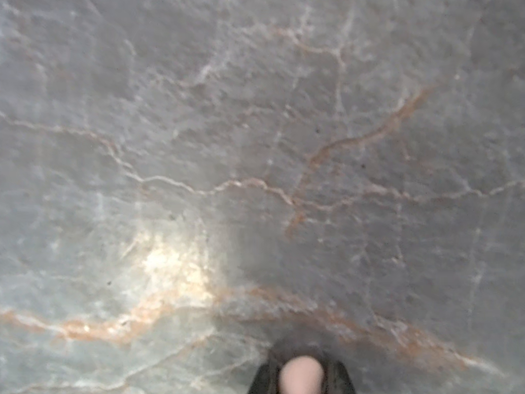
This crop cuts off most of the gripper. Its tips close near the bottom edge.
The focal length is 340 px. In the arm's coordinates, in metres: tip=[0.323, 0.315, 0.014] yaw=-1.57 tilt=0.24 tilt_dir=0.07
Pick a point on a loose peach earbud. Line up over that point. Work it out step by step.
Loose peach earbud: pixel (298, 393)
Where the gripper would land: (298, 386)
Gap right in the picture ≈ 0.000 m
Gap up in the picture ≈ 0.003 m
Picture right, in the arm's axes = (cos(yaw), sin(yaw)) = (cos(-1.57), sin(-1.57)) = (0.001, -1.000)
Picture up, in the arm's axes = (-sin(yaw), cos(yaw)) = (1.000, 0.001)
Move = gap right × picture right + gap up × picture up = 0.000 × (0.001, -1.000) + 0.003 × (1.000, 0.001) = (0.003, 0.000) m
Target = tip + move = (0.323, 0.315) + (0.003, 0.000) = (0.326, 0.315) m
Length of the move = √(0.003² + 0.000²) = 0.003 m
Already lined up (within 0.02 m)? 0.003 < 0.02, so yes
